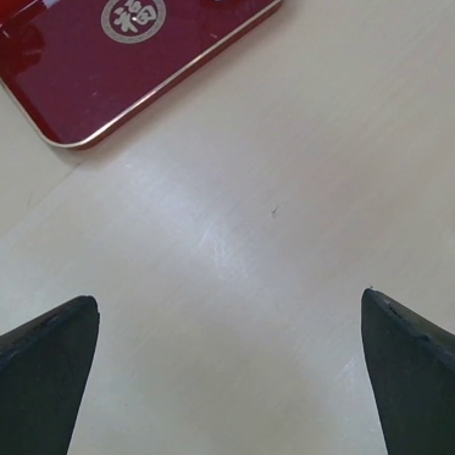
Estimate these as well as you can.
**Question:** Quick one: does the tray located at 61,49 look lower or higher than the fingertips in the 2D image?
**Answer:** The tray located at 61,49 is higher in the 2D image.

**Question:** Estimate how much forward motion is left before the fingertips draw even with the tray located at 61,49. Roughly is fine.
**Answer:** Approximately 0.30 meters.

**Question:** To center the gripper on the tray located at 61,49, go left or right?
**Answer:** Left for the tray located at 61,49.

